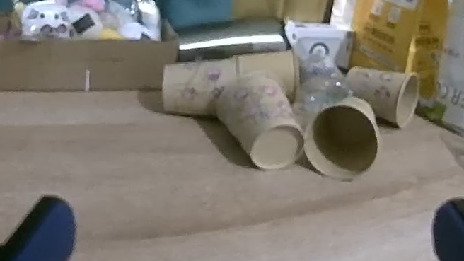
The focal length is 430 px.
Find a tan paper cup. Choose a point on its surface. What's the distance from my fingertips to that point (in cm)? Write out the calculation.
Where the fingertips would meet: at (250, 196), depth ≈ 13.1 cm
Tan paper cup: at (254, 107), depth ≈ 40.4 cm
Ahead = object depth − fingertip depth = 40.4 − 13.1 = 27.3 cm
Right of the fingertips ≈ 0.4 cm
Down from the fingertips ≈ -1.2 cm
Distance = √(ahead² + right² + down²) = √(27.3² + 0.4² + (-1.2)²) = 27.3 cm
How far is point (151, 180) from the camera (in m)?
0.354
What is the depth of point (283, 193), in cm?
36.5
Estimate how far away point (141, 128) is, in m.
0.436
